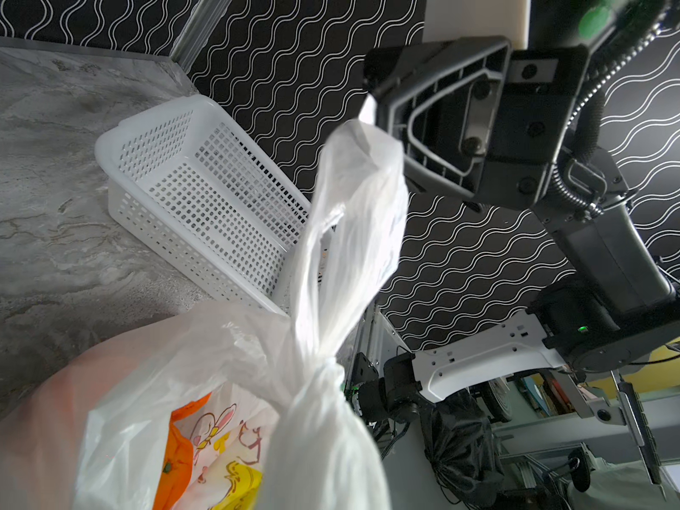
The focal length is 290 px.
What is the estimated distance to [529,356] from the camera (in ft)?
1.35

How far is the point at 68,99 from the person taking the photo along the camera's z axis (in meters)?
0.36

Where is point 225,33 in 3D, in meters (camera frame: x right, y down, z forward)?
(-0.261, -0.470, 0.608)

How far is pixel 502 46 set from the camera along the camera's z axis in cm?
13.1

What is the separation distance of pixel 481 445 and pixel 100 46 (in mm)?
725

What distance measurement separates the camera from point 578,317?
35.4 cm

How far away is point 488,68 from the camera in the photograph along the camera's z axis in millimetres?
137

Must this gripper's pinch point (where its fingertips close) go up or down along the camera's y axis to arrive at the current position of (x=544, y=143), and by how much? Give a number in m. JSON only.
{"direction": "up", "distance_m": 0.099}

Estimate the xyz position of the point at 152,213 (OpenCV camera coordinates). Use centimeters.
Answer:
(-19.8, -4.1, 28.4)

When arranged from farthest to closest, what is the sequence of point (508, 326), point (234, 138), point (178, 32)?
point (178, 32) → point (234, 138) → point (508, 326)

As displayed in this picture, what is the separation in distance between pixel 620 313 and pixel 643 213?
0.40 metres

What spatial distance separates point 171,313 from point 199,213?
0.17 metres

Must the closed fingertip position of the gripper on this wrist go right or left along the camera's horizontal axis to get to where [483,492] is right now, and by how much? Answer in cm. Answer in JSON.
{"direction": "right", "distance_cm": 4.6}

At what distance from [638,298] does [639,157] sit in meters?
0.39

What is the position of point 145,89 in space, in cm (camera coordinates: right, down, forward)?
(-35.9, -28.5, 48.5)

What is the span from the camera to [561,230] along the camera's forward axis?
0.26m

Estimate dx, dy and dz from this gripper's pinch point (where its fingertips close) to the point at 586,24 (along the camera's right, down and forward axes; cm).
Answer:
(12.9, -15.3, 4.9)

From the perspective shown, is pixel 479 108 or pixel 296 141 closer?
pixel 479 108

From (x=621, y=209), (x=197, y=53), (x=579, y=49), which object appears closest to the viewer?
(x=579, y=49)

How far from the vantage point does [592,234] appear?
261mm

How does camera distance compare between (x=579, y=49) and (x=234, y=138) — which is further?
(x=234, y=138)

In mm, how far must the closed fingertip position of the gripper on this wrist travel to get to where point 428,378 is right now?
434

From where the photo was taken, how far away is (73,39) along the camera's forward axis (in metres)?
0.42

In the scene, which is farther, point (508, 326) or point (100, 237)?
point (508, 326)

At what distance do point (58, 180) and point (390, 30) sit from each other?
58.3 centimetres

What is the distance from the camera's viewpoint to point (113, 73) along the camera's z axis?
0.44m

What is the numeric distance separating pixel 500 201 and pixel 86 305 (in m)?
0.39
